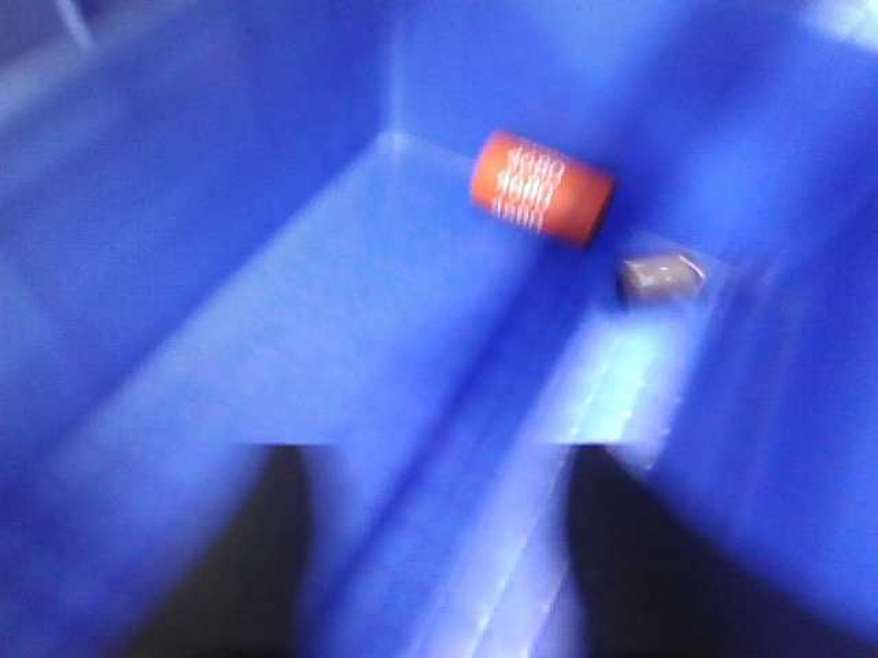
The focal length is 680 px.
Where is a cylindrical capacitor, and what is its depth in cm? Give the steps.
Location: (543, 185)
Opposite edges: (476, 162), (602, 215)
Span in pixels = √((602 - 476)² + (215 - 162)²) = 137 px
Physical span ≈ 8.5 cm
Depth = focal length · physical span / span in pixels = 680 · 8.5 / 137 = 42.2 cm
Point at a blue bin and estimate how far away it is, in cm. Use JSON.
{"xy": [207, 248], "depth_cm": 33.4}
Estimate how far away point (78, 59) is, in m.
0.255
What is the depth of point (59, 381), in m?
0.290
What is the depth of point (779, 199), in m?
0.385
